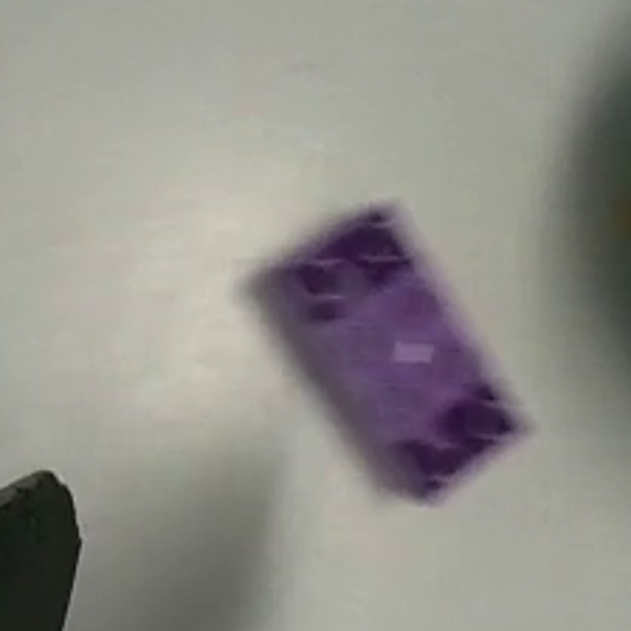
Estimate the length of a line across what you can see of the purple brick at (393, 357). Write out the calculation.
Actual span ≈ 6.2 cm
Edge pixels: (318, 235), (464, 472)
Span in pixels = √((464 − 318)² + (472 − 235)²) = 278 px
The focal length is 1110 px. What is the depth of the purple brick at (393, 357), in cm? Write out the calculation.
Depth = focal length × actual span ÷ span in pixels = 1110 × 6.2 ÷ 278 = 24.8 cm
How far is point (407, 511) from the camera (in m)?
0.266
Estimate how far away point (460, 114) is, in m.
0.274
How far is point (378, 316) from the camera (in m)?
0.244
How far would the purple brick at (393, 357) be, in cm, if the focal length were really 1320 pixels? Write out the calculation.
Depth = focal length × actual span ÷ span in pixels = 1320 × 6.2 ÷ 278 = 29.4 cm
